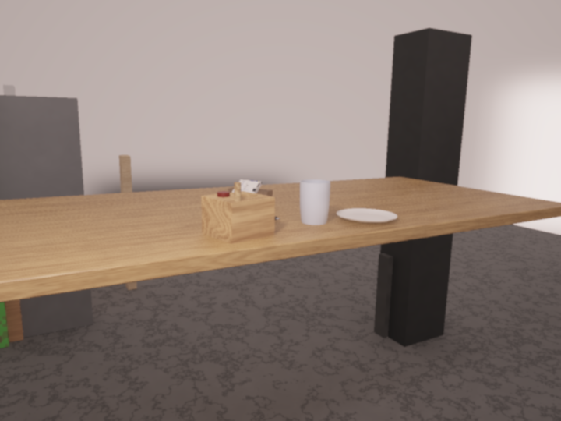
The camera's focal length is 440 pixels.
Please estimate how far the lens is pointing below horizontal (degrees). Approx. 11 deg
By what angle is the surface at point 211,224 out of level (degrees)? Approx. 90 deg
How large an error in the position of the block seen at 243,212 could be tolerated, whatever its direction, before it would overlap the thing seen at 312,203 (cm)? Approx. 11.6 cm
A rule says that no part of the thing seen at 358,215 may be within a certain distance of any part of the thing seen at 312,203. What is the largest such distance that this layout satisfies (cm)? Approx. 3.5 cm
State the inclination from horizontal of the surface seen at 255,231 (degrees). Approx. 90 deg
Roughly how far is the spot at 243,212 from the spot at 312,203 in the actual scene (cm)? Approx. 20.1 cm
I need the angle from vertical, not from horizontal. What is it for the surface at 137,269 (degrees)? Approx. 0 deg
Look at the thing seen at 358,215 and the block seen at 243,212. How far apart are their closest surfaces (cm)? Approx. 20.4 cm
